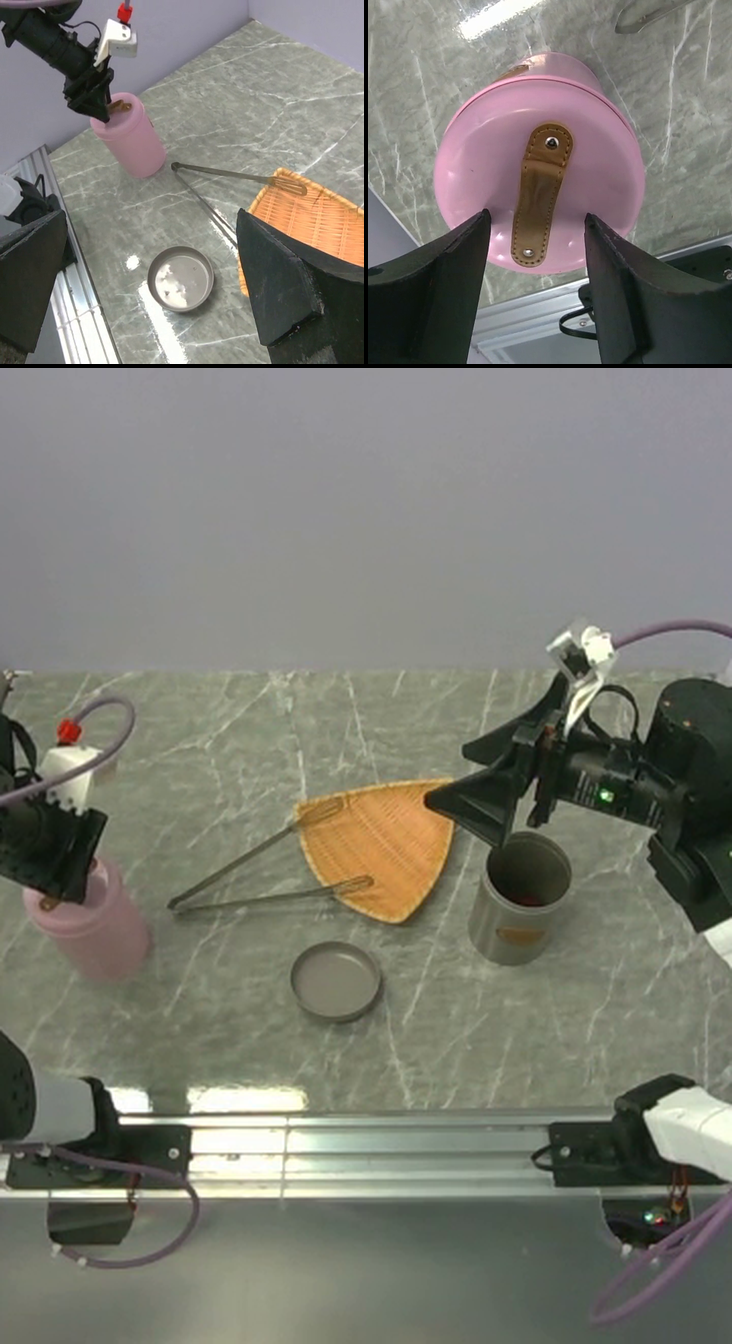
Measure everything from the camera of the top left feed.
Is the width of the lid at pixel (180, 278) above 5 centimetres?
yes
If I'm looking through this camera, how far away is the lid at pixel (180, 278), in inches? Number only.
20.4
